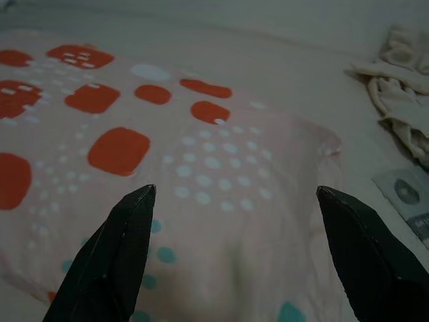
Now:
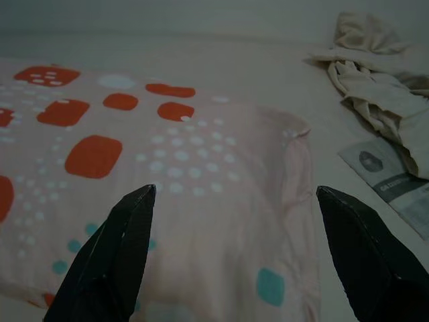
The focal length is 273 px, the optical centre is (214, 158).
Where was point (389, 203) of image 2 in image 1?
[422, 241]
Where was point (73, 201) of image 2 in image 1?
[91, 197]
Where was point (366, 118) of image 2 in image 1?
[405, 143]
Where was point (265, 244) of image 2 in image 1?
[290, 273]
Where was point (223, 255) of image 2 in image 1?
[245, 281]
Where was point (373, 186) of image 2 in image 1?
[406, 220]
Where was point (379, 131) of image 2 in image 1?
[418, 159]
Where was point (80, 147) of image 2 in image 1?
[106, 139]
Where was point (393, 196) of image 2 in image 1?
[428, 234]
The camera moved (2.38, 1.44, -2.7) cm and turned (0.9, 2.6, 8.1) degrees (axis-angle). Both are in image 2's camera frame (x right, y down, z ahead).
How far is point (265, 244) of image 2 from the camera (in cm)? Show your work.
In image 1: (290, 273)
Lens distortion: small
Corrected for the turn = (290, 273) rotated by (-0.9, -2.6, -8.1) degrees = (293, 266)
Parallax in x = 293 − 265 = 28 px
Pixels from centre = 293 − 214 = 79 px
Depth = (focal length × move right − pixels from centre × move ahead) / parallax = (273 × 2.38 − 79 × (-2.7)) / 28 = (649.74 − (-213.3)) / 28 = 863.04 / 28 = 30.8 cm
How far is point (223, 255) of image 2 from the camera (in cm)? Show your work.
In image 1: (245, 281)
Lens distortion: small
Corrected for the turn = (245, 281) rotated by (-0.9, -2.6, -8.1) degrees = (250, 281)
Parallax in x = 250 − 223 = 27 px
Pixels from centre = 250 − 214 = 36 px
Depth = (focal length × move right − pixels from centre × move ahead) / parallax = (273 × 2.38 − 36 × (-2.7)) / 27 = (649.74 − (-97.2)) / 27 = 746.94 / 27 = 27.7 cm
